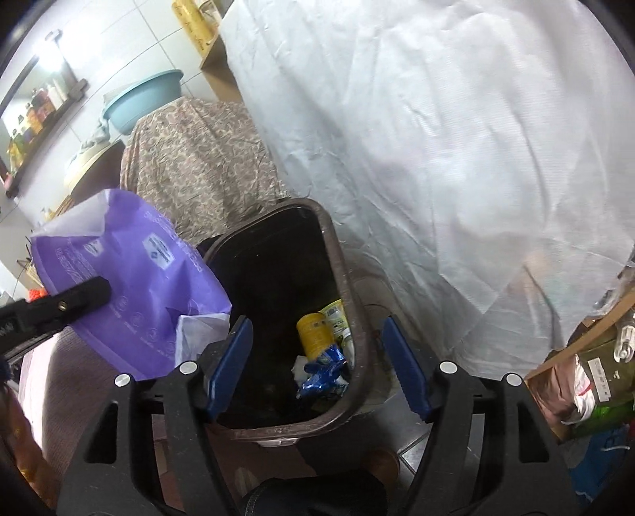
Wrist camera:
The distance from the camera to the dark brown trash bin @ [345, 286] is 23.2 centimeters.
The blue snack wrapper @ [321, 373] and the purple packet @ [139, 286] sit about 39.7 centimeters from each other.
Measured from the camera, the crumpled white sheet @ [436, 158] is 14.8 centimeters away.
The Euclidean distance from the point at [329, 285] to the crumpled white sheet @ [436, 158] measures 38.9 centimeters.
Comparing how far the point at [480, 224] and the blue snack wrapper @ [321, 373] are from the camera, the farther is the blue snack wrapper @ [321, 373].
